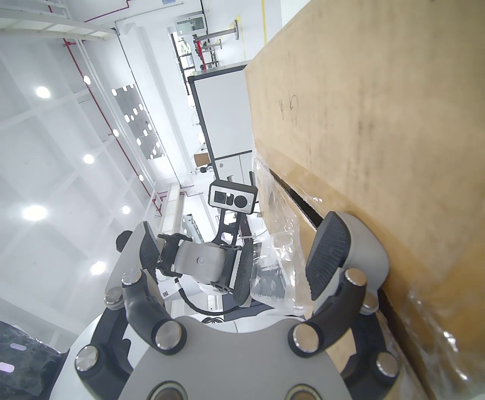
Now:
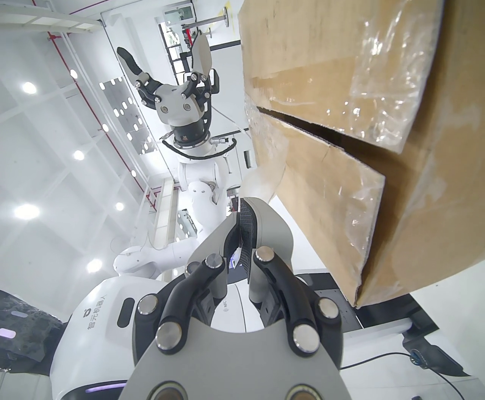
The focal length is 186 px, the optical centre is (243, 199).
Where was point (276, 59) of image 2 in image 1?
[280, 146]
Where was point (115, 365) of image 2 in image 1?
out of view
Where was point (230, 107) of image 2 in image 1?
[236, 128]
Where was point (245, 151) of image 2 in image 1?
[251, 172]
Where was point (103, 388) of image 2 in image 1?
out of view
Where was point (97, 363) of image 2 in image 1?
out of view
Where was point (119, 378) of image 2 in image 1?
out of view
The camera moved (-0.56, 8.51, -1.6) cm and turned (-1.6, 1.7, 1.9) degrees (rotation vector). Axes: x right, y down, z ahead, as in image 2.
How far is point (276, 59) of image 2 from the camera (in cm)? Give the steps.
In image 1: (280, 146)
Lens distortion: too large to triangulate
Depth ≈ 17.2 cm
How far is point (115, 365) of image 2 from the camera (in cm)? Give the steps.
In image 1: out of view, so can't triangulate
Depth ≈ 31.4 cm
